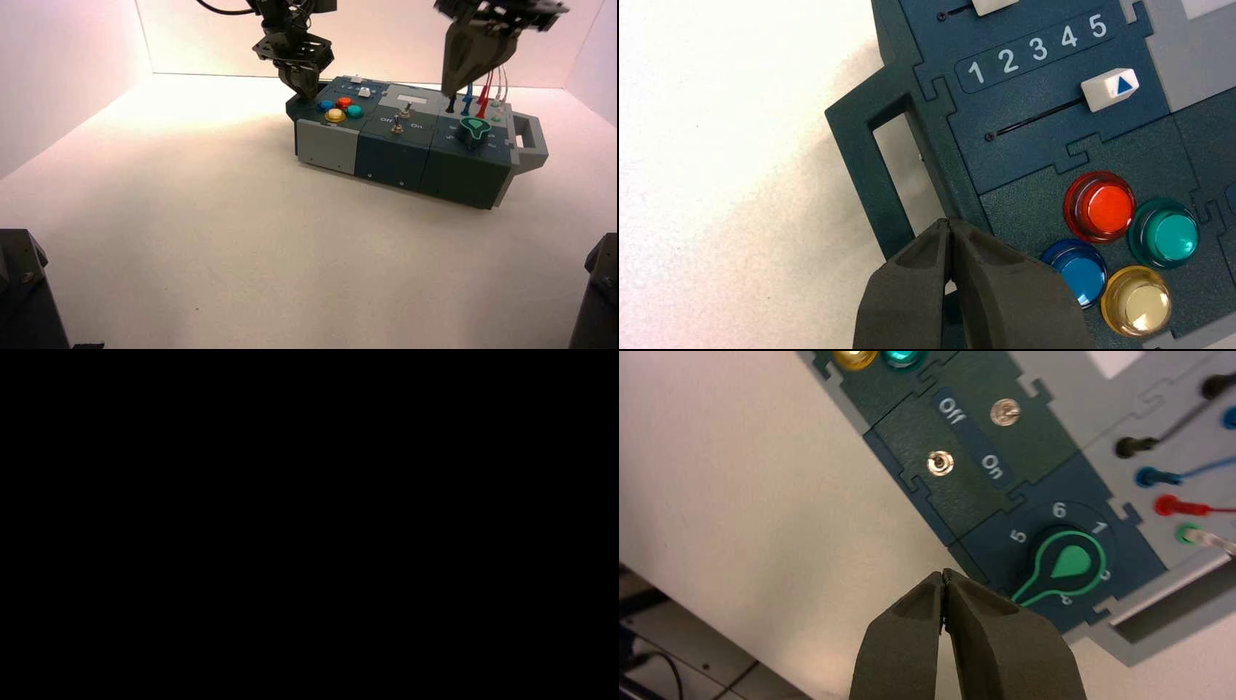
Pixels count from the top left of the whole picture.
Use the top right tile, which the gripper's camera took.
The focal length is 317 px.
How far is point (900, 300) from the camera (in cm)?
7.3
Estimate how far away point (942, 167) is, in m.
0.135
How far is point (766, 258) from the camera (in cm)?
21.2
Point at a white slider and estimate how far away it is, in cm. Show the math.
Pixel: (1110, 89)
Endpoints: (1104, 72), (1117, 103)
Apparent size = sqrt((1117 - 1104)^2 + (103 - 72)^2) = 34 px
Real size ≈ 1.3 cm
Depth = focal length * real size / apparent size = 317 * 1.3 / 34 = 12.1 cm
